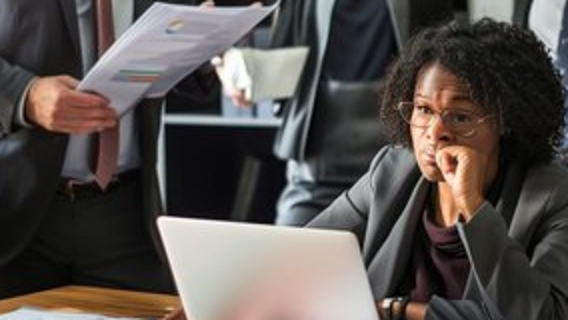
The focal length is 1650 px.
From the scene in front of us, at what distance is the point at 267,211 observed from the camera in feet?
17.6

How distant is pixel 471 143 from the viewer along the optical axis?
2.87 metres

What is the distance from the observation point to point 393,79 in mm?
3101

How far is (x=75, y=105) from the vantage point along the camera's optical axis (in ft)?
10.2

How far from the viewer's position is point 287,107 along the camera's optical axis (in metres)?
4.73

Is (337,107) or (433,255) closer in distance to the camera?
(433,255)

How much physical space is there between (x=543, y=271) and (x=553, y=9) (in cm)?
134

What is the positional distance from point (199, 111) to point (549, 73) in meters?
2.53

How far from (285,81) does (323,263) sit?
6.73ft

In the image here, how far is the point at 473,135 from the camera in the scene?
9.45ft

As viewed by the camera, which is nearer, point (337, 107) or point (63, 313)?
point (63, 313)

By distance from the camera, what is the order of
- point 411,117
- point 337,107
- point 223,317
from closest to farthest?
point 223,317 → point 411,117 → point 337,107

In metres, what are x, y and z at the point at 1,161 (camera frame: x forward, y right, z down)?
(3.35, -0.57, 0.00)

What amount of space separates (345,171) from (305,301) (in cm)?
218

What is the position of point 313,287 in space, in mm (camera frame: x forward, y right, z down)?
(2416, 43, 186)

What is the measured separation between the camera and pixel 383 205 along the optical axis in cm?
296

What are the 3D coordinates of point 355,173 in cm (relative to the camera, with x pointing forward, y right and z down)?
(459, 20, 4)

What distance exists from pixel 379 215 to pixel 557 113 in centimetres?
37

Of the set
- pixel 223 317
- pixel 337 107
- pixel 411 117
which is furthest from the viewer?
pixel 337 107

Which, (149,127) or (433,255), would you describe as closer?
(433,255)

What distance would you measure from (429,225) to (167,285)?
86cm

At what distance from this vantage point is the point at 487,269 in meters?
2.62

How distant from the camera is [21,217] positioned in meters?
3.31
